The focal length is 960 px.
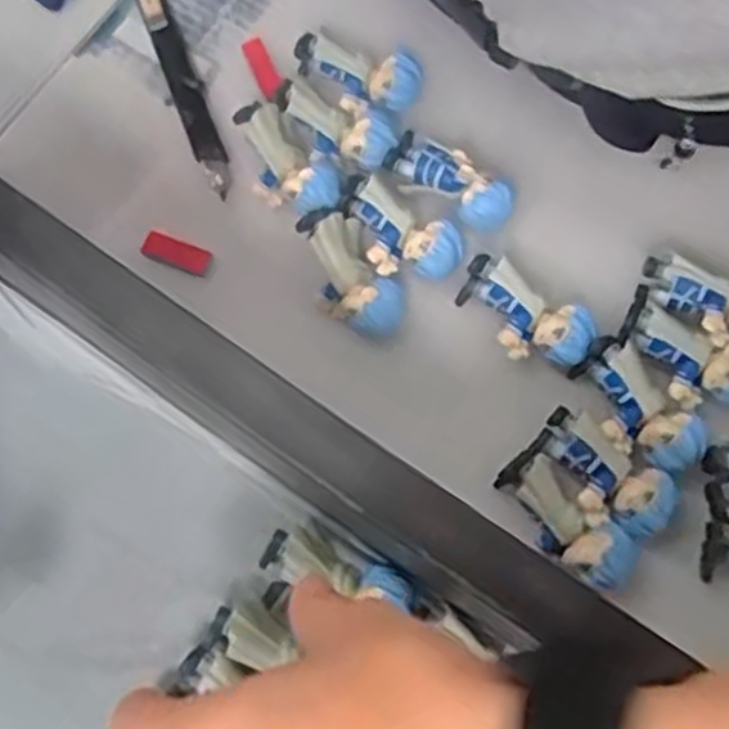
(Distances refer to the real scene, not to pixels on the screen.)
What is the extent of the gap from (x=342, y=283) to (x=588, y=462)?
130mm

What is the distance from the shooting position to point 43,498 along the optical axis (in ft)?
1.383

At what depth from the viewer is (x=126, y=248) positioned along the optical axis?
0.457m

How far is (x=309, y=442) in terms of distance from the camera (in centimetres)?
31.7

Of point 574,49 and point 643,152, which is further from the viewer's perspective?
point 643,152

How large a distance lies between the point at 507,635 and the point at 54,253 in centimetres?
22.5

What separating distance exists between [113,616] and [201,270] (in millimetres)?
158

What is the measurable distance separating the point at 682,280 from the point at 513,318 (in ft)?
0.247

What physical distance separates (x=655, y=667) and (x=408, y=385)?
0.198m

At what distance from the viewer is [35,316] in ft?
1.451

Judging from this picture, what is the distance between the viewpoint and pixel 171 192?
46.6 cm

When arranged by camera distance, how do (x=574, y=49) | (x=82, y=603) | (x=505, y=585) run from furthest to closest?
1. (x=82, y=603)
2. (x=574, y=49)
3. (x=505, y=585)

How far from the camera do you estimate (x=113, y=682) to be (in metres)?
0.412

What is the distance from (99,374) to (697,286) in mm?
267

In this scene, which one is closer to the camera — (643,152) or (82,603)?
(82,603)

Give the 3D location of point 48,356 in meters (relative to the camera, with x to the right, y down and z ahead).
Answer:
(-0.144, -0.004, 0.437)

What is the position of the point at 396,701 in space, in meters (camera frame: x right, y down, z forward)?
(0.006, 0.064, 0.193)

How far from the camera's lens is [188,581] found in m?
0.417

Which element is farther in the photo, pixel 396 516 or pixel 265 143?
pixel 265 143

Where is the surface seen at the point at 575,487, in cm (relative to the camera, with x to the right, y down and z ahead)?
(8.6, 5.0, 40.4)

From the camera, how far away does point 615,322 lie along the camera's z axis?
0.440 m

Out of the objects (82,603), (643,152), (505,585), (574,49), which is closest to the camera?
(505,585)

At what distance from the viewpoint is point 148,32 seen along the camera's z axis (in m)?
0.497
